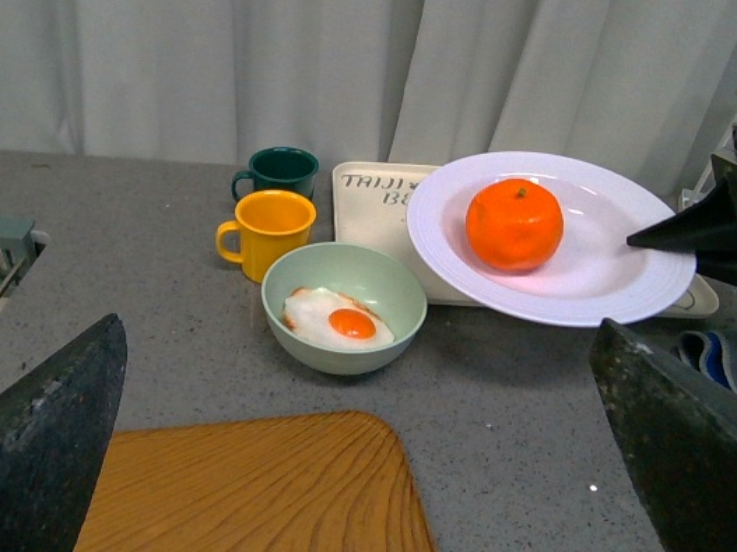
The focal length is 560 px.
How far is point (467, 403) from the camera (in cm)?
43.5
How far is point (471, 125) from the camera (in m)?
0.712
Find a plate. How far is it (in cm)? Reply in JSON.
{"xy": [597, 277], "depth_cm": 42.0}
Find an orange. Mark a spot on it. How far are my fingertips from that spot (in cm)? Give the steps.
Where the fingertips would meet: pixel (359, 334), depth ~ 10.2 cm
Orange: pixel (513, 218), depth ~ 42.2 cm
Ahead = object depth - fingertip depth = 42.2 - 10.2 = 32.0 cm
Right of the fingertips ~ 15.0 cm
Down from the fingertips ~ -2.9 cm
Straight-line distance = sqrt(ahead**2 + right**2 + down**2) = sqrt(32.0**2 + 15.0**2 + (-2.9)**2) = 35.5 cm
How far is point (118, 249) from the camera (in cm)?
58.2
